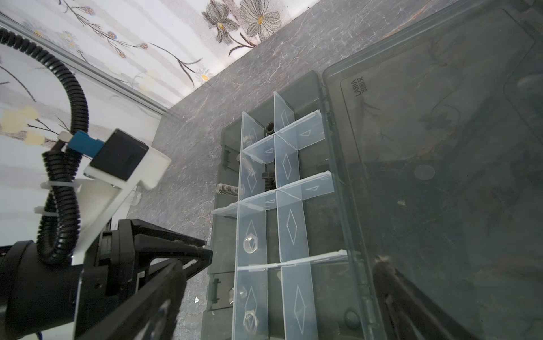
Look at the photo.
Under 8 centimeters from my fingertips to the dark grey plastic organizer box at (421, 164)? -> no
